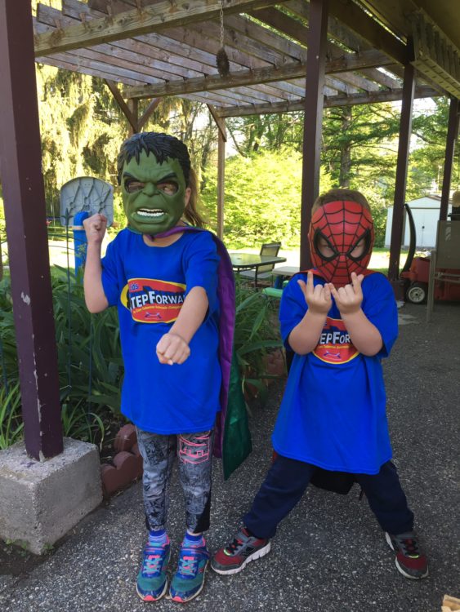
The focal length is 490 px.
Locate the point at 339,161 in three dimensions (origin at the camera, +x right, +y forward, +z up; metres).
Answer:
(4.13, 18.56, 5.47)

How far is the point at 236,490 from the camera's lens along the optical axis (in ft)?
7.70

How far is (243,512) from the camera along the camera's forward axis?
2.17 metres

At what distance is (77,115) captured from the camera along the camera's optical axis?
537 inches

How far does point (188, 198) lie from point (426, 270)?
213 inches

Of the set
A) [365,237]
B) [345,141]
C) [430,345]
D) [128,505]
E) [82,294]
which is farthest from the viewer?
[345,141]

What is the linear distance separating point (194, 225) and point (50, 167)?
12611 mm

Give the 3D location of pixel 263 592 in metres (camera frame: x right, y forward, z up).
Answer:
(0.12, 1.73, -1.01)

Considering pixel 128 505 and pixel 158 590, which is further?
pixel 128 505

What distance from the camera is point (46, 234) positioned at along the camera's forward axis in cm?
189

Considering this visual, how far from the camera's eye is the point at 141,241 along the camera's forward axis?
5.47ft

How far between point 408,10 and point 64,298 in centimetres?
445

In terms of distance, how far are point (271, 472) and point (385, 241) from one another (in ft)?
55.9

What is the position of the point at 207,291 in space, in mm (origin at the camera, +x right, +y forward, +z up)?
(-70, 1502, 44)

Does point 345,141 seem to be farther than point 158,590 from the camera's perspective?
Yes

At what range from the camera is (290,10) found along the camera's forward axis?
15.0 ft

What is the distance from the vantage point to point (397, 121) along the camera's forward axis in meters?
15.4

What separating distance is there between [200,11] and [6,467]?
11.8 feet

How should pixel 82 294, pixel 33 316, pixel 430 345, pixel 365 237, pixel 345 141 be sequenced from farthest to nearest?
pixel 345 141 → pixel 430 345 → pixel 82 294 → pixel 33 316 → pixel 365 237

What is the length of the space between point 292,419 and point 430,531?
2.86ft

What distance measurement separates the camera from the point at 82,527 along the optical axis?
207cm

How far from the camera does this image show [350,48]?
528cm

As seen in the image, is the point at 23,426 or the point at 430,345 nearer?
the point at 23,426
